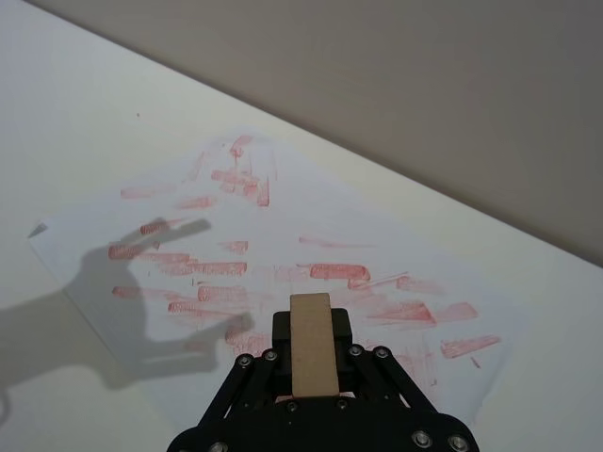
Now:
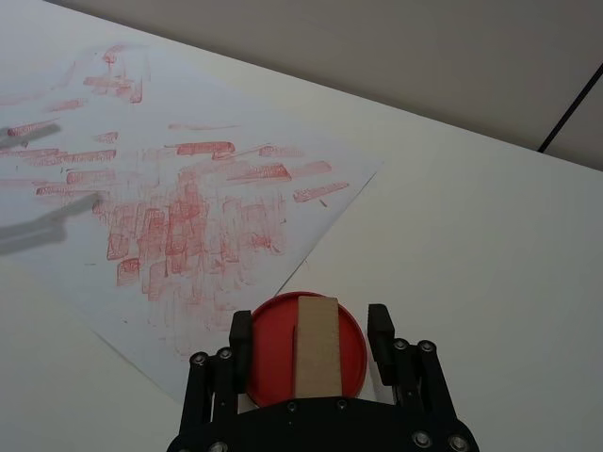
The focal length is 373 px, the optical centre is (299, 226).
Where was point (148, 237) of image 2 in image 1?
hidden
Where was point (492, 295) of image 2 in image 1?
out of view
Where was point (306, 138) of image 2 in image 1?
[445, 271]
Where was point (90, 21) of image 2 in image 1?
[217, 106]
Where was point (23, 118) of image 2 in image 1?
[155, 213]
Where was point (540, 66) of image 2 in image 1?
out of view
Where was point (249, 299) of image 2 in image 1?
out of view
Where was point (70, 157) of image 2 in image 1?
[200, 267]
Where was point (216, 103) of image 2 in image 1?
[345, 214]
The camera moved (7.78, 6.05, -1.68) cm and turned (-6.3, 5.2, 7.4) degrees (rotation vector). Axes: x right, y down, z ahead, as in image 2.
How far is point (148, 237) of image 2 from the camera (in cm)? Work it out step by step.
Match in image 1: hidden, so can't triangulate
Depth: about 23.1 cm
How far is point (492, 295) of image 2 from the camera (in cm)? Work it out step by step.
Match in image 1: out of view, so can't triangulate
Depth: about 22.3 cm
